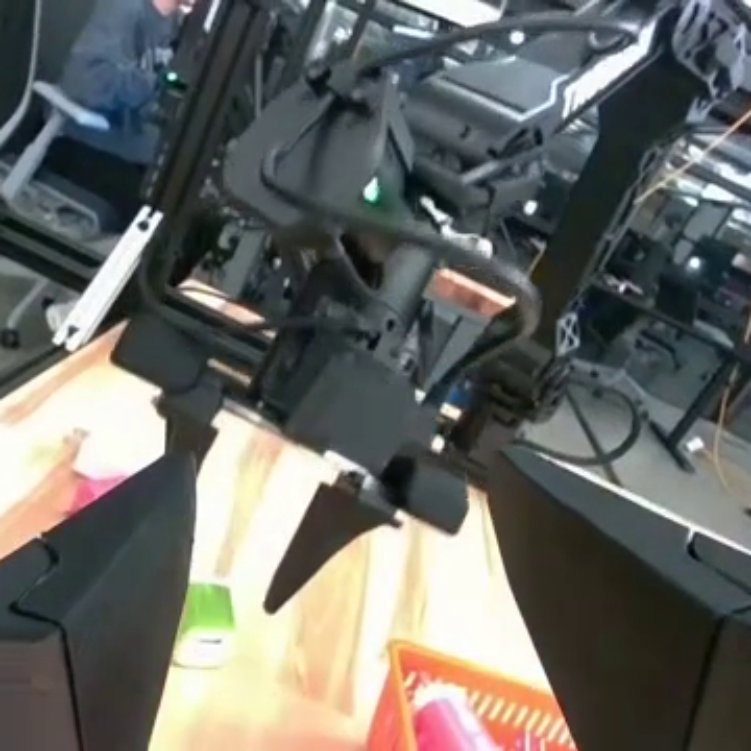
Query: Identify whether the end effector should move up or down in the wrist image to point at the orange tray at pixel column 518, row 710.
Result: down
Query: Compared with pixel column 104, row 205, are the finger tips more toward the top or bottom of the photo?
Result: bottom
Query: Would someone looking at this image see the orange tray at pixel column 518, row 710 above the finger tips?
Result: no
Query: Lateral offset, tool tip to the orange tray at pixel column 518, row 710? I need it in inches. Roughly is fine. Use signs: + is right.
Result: 4
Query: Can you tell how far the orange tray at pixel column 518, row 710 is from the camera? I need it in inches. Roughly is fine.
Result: 13
